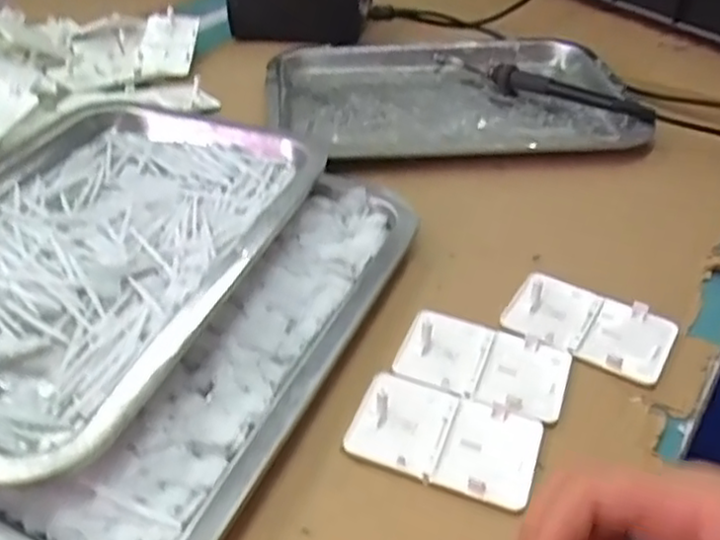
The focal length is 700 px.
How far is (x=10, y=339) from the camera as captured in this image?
1.162 feet

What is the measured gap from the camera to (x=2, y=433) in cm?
31.0

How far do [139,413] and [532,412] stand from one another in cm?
19.2

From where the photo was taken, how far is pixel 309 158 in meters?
0.488

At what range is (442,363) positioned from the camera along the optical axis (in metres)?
0.379

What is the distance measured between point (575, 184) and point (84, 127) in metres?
0.384

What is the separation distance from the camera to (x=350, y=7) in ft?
2.325

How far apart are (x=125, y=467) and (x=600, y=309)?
0.270 m

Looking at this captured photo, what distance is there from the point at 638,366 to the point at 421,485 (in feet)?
0.455

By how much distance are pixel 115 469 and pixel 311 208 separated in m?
0.219

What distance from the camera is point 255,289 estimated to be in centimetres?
41.1

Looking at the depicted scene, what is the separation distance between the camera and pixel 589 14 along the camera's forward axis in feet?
2.692

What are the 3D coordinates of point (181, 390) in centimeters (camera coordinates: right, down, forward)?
(-9.1, 6.1, 35.3)

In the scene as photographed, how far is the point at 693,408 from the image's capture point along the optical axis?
0.364 m

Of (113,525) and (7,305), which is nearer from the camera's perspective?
(113,525)

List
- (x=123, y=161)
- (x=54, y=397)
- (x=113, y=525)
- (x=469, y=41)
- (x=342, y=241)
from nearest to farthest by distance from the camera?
(x=113, y=525), (x=54, y=397), (x=342, y=241), (x=123, y=161), (x=469, y=41)

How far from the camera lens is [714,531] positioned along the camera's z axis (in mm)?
226

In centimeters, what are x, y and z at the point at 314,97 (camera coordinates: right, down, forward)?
(-4.2, -15.8, 63.2)

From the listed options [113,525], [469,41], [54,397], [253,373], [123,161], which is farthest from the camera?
[469,41]

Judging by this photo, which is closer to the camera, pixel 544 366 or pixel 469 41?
pixel 544 366

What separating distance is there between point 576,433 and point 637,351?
0.236ft

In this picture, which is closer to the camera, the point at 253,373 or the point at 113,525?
the point at 113,525

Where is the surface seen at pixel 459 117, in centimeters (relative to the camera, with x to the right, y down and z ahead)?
(8.6, -13.2, 60.6)
